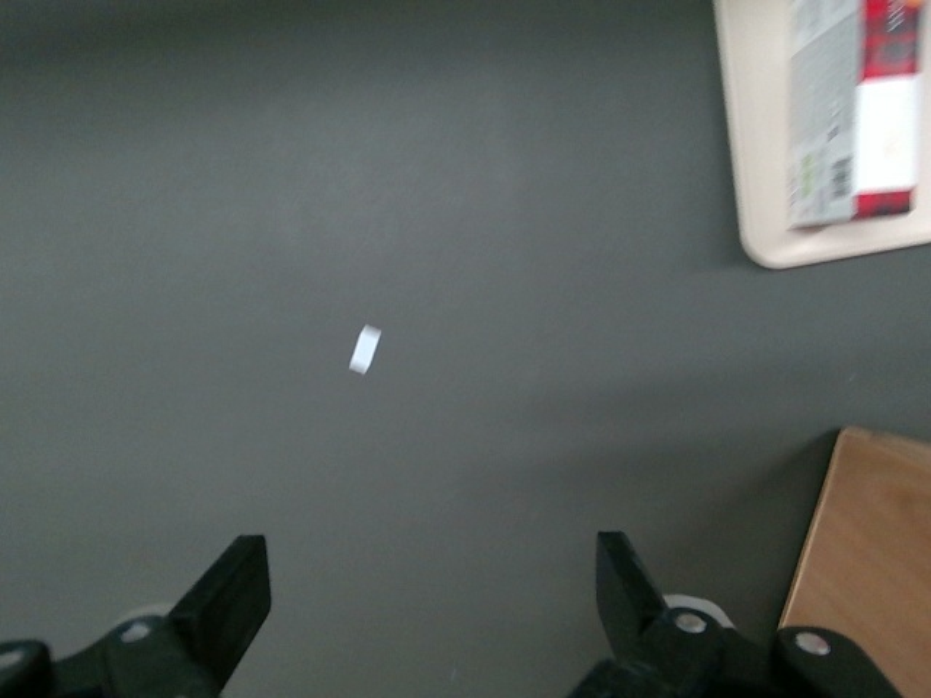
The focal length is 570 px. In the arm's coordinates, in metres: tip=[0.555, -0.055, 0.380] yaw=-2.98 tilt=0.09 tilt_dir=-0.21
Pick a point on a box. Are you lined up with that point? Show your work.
Box: at (854, 90)
Spot straight below the gripper: (487, 358)
Gap right in the image ≈ 0.271 m
Gap up in the image ≈ 0.205 m
Image right, in the arm's axes = (cos(yaw), sin(yaw)) = (cos(-2.98), sin(-2.98)) = (-0.987, -0.161)
Image up, in the arm's axes = (-sin(yaw), cos(yaw)) = (0.161, -0.987)
Move = gap right * image right + gap up * image up = 0.271 * (-0.987, -0.161) + 0.205 * (0.161, -0.987) = (-0.234, -0.246) m
Target = tip + move = (0.555, -0.055) + (-0.234, -0.246) = (0.321, -0.301) m
Distance to move = sqrt((-0.234)^2 + (-0.246)^2) = 0.340 m
Lined up (within 0.02 m)? 0.340 >= 0.02, so no
